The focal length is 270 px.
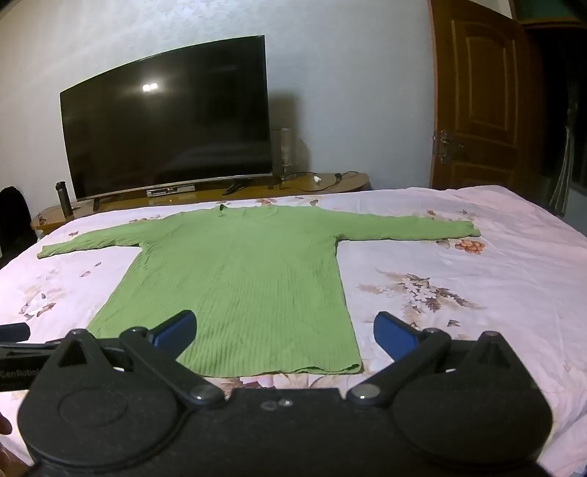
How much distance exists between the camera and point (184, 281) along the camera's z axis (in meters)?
0.458

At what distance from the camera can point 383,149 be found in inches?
57.56

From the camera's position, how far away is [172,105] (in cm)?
108.6

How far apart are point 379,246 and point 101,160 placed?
1.435 metres

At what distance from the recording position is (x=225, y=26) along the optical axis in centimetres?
111.8

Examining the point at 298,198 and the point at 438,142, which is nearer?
the point at 298,198

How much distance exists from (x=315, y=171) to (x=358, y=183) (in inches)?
11.96

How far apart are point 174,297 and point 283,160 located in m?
1.073

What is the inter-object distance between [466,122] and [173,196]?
167.0cm

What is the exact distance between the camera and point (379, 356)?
0.978 feet

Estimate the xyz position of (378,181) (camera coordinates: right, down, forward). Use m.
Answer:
(0.538, -0.408, 1.550)

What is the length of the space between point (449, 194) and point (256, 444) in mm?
1040

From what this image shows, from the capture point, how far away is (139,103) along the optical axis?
106.0cm

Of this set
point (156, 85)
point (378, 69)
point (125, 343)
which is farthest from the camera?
point (378, 69)

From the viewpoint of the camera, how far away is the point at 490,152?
4.171ft

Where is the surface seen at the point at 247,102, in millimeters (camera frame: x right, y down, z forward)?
(-183, -660, 1102)

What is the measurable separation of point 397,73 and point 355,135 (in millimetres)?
470

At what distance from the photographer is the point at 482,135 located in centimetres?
123.4

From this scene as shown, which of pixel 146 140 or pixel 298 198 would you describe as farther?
pixel 146 140

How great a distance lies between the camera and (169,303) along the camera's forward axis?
15.86 inches

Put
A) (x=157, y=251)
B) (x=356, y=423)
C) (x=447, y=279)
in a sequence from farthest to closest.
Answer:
1. (x=157, y=251)
2. (x=447, y=279)
3. (x=356, y=423)

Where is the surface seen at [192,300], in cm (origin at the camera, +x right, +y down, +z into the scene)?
(-14.9, 8.0, 41.0)

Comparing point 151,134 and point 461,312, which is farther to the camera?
point 151,134
